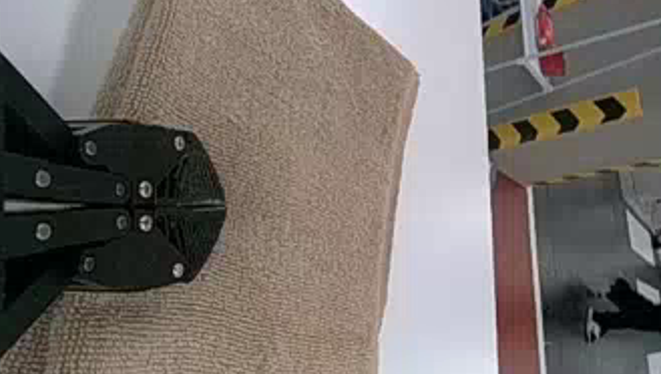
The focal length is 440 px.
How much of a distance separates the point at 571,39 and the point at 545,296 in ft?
5.47

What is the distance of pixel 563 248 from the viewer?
128.15 inches

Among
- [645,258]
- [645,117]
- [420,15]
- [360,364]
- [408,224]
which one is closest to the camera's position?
[360,364]

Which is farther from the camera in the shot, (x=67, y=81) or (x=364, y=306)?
(x=364, y=306)

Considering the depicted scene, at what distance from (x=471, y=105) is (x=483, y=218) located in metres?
0.12

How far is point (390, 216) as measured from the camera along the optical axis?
32.1 centimetres

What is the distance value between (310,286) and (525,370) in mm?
2651

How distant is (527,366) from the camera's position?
2.46m

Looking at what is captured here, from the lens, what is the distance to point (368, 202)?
0.31 m

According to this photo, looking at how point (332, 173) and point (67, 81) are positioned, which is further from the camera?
point (332, 173)

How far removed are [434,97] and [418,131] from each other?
0.05m

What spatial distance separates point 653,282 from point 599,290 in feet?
11.47

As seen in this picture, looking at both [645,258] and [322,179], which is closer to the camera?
[322,179]

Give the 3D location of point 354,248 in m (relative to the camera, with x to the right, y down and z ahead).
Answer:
(0.017, 0.041, 0.290)

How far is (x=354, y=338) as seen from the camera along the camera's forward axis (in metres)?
0.28

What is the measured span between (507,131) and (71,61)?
2190mm

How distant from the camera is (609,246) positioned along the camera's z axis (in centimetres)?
446.3

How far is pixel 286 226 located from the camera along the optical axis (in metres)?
0.26

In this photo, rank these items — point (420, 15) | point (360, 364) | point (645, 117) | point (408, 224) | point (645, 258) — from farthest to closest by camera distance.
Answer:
point (645, 258)
point (645, 117)
point (420, 15)
point (408, 224)
point (360, 364)

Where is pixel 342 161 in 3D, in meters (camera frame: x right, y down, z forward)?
(0.009, -0.017, 0.296)

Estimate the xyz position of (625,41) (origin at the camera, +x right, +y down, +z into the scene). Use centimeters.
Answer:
(128.5, -63.6, 180.3)

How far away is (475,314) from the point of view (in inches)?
15.13

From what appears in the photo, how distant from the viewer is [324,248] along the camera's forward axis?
27.3 centimetres
